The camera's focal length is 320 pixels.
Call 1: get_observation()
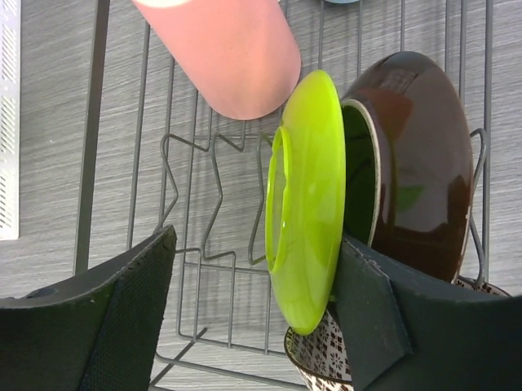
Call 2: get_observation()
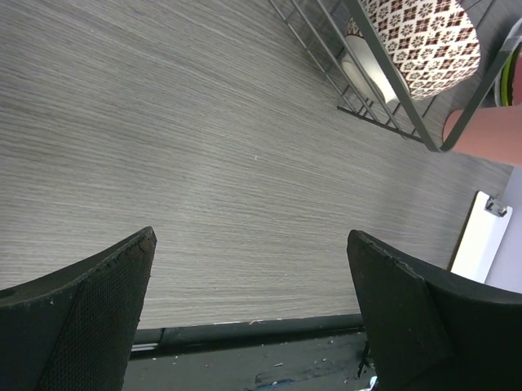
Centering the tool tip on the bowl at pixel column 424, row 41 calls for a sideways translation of 11.8 centimetres to the right.
